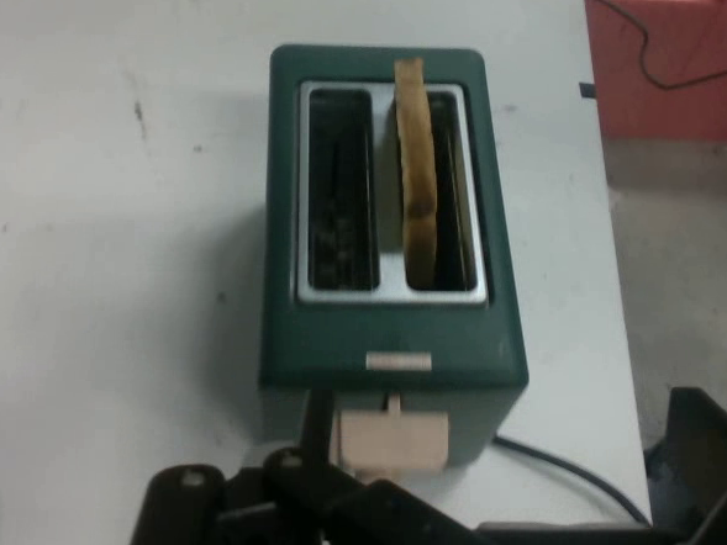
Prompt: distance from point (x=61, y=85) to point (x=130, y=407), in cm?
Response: 29 centimetres

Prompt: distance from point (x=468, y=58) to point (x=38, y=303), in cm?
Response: 33 centimetres

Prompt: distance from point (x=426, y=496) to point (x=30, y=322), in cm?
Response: 29 centimetres

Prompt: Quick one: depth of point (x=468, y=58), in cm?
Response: 44 centimetres

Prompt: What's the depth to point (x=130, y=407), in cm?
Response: 48 centimetres

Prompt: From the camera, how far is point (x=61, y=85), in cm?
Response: 61 centimetres

